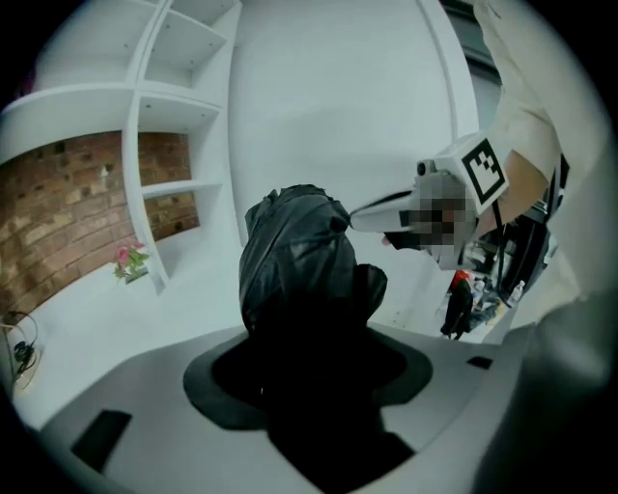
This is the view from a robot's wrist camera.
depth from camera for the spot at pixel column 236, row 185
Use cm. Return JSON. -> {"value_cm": 67.0}
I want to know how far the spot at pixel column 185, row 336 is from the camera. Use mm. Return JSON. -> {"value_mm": 197}
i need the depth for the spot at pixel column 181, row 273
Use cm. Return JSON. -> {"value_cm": 36.1}
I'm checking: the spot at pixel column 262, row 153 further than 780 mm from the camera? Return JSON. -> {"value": false}
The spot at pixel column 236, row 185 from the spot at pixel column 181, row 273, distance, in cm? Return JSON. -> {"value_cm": 50.7}
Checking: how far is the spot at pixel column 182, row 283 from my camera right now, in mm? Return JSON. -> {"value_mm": 327}
